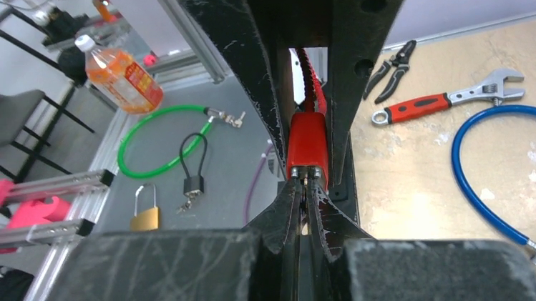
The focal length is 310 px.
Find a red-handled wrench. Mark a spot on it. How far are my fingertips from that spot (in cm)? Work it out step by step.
Where the fingertips would meet: pixel (305, 188), depth ≈ 14.8 cm
Red-handled wrench: pixel (487, 90), depth ≈ 51.1 cm
Forward = object depth - fingertip depth = 51.1 - 14.8 = 36.3 cm
Right of the fingertips ≈ 29.7 cm
Down from the fingertips ≈ -9.8 cm
Distance = √(forward² + right² + down²) = √(36.3² + 29.7² + (-9.8)²) = 47.9 cm
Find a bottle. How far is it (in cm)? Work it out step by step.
Position in the image: (117, 75)
Edges: (100, 90), (133, 57)
Size in the image = √((133 - 100)² + (90 - 57)²) = 47 px
Physical size ≈ 10.1 cm
Depth = focal length × physical size / size in the image = 310 × 10.1 / 47 = 66.6 cm
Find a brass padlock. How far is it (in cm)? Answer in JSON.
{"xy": [146, 219], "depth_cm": 54.6}
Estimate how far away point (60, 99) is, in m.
2.503
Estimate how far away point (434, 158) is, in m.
0.482
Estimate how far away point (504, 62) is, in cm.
55.0
